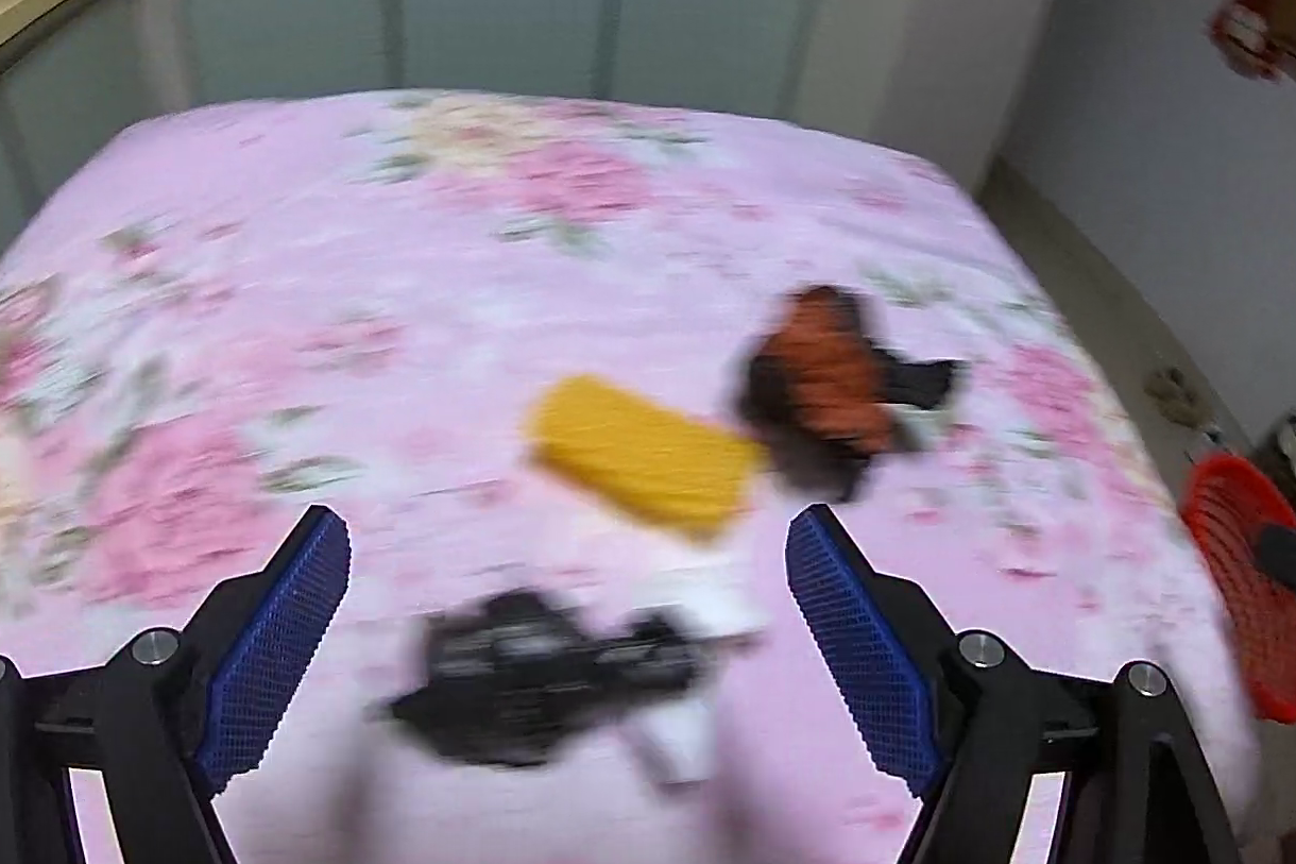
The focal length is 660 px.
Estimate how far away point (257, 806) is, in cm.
13.7
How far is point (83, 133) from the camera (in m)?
0.691
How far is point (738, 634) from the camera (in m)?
0.173
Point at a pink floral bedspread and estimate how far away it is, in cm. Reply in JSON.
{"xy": [266, 309], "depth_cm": 27.6}
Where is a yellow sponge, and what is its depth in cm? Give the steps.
Position in the image: (679, 473)
Edges: (534, 411), (740, 497)
Size in the image = sqrt((740 - 534)^2 + (497 - 411)^2) = 223 px
Actual size ≈ 7.6 cm
Distance = focal length * actual size / size in the image = 660 * 7.6 / 223 = 22.5 cm
